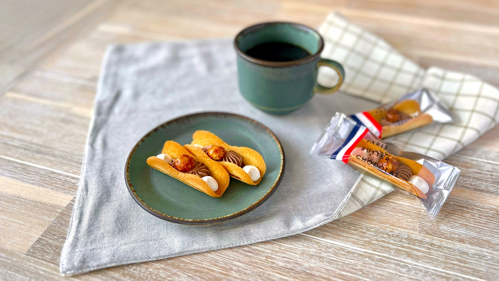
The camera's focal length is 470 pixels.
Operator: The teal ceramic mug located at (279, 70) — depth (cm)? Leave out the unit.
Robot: 46
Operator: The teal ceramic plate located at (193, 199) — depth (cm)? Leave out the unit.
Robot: 41
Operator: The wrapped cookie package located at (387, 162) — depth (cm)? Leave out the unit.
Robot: 42
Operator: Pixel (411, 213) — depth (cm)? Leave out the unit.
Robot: 41
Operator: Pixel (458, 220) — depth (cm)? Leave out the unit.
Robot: 41
